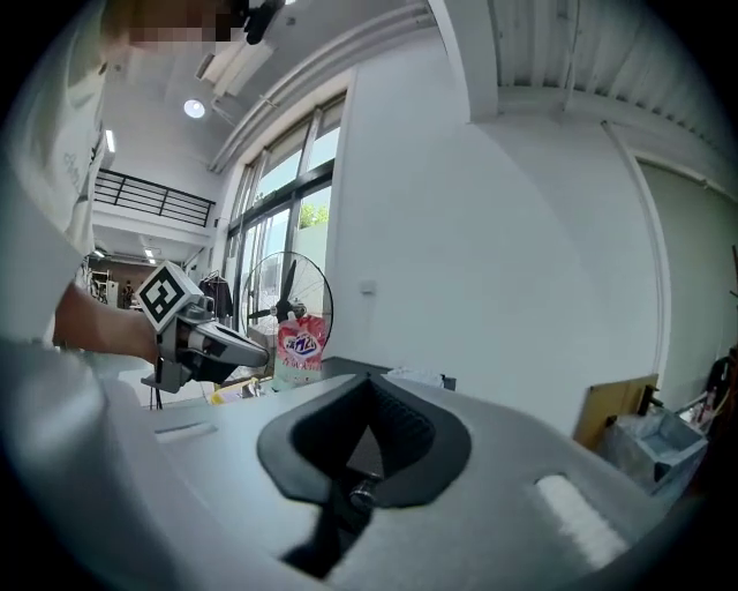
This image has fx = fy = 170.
Input: Point [443, 344] is it farther from camera than point [355, 143]?
Output: No
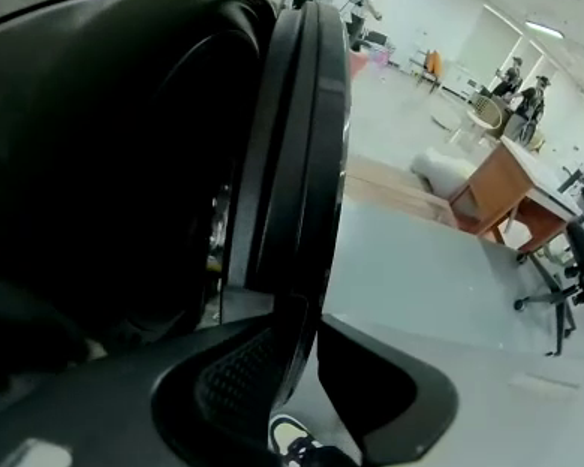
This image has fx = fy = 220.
Input: Point [264, 136] is it farther from camera than point [364, 108]?
Output: No
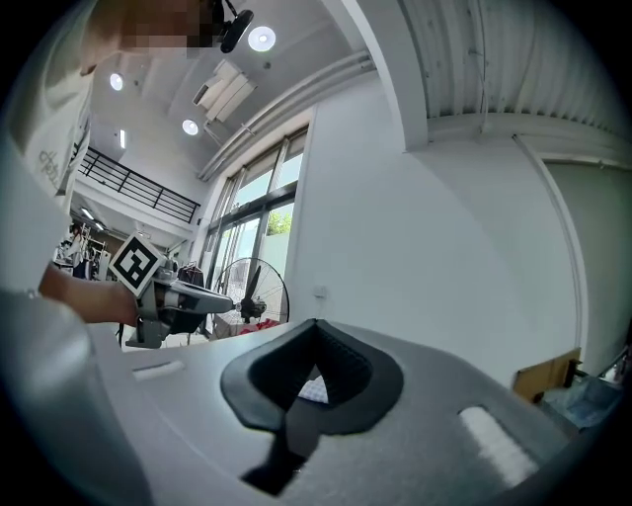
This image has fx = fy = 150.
Input: Point [391, 211] is it farther from camera than point [303, 270]?
Output: No
